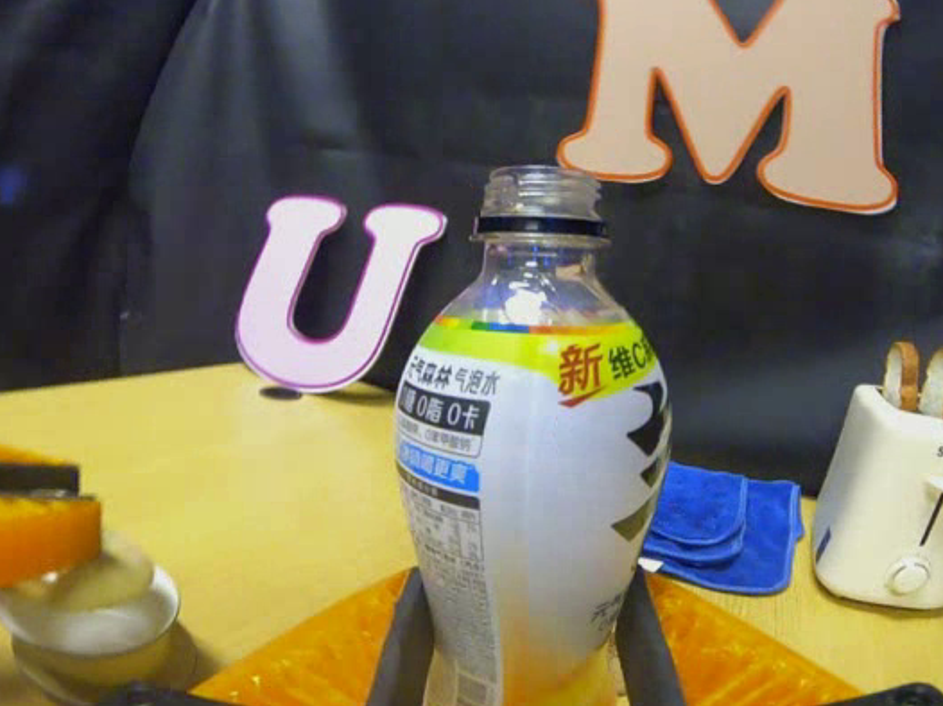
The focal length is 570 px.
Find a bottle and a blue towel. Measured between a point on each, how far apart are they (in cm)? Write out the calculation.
Bottle: pixel (533, 411), depth ~ 9.3 cm
Blue towel: pixel (755, 577), depth ~ 37.8 cm
Gap across the image ~ 26.4 cm
Depth gap = 37.8 - 9.3 = 28.5 cm
Straight-line distance = sqrt(gap across the image**2 + depth gap**2) = sqrt(26.4**2 + 28.5**2) = 38.8 cm
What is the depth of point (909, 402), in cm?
38.2
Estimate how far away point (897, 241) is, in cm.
50.3
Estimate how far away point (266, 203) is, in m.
0.802
